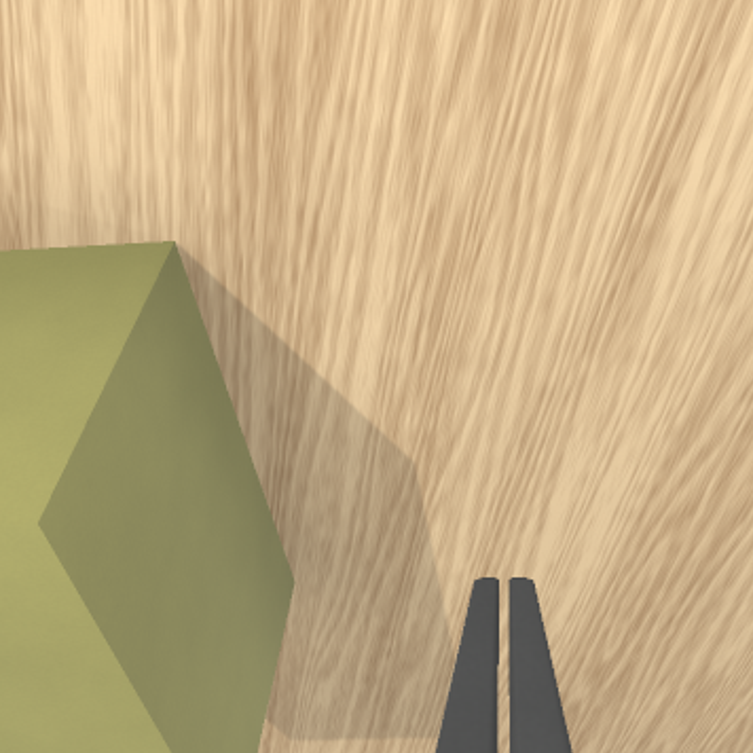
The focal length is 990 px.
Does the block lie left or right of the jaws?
Left.
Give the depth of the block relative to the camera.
Approximately 17.5 cm.
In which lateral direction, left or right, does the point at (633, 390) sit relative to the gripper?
Right.
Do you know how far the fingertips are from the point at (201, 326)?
Approximately 15.3 cm.
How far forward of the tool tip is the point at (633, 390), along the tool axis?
Approximately 12.0 cm.
